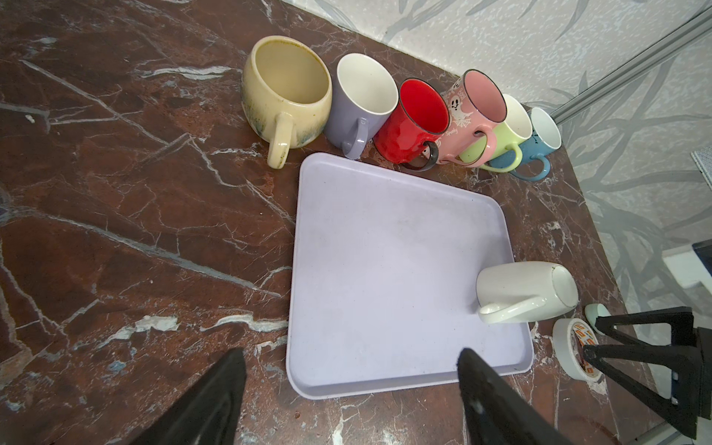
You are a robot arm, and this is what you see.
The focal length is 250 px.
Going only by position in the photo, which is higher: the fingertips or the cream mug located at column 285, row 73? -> The cream mug located at column 285, row 73
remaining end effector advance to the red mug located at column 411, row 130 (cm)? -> 29.3cm
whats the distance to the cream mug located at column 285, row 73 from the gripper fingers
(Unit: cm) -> 31.9cm
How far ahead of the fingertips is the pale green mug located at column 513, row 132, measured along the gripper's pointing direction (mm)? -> 348mm
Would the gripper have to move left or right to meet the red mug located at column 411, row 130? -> Right
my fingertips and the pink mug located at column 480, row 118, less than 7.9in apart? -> No
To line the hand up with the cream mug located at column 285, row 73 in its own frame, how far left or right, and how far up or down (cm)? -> Left: 8.1cm, then up: 10.3cm
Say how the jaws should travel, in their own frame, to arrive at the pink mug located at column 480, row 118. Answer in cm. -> Right: 18.0cm, then up: 5.2cm, then forward: 30.8cm
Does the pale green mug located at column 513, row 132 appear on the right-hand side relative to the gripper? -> Yes
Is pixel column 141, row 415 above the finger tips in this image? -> No
